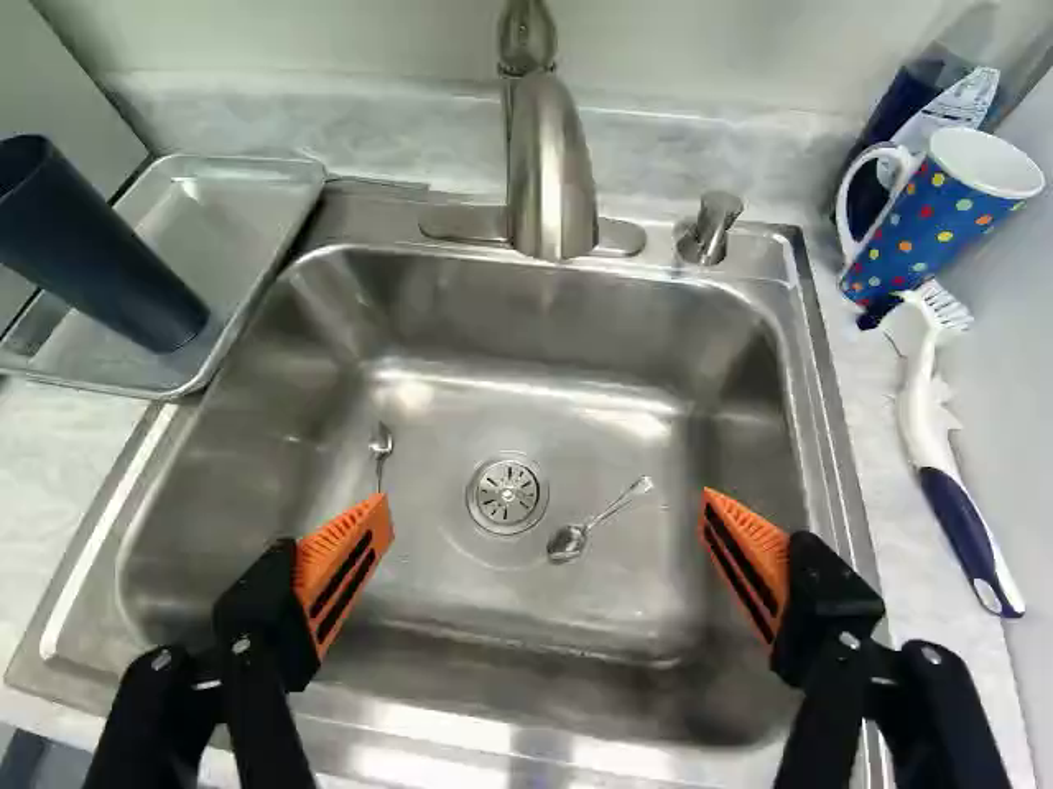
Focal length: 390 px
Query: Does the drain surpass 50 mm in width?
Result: Yes.
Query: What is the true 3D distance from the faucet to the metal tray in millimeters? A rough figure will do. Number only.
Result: 355
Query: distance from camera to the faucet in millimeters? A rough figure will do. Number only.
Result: 193
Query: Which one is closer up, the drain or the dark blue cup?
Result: dark blue cup
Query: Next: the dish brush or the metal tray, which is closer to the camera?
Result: dish brush
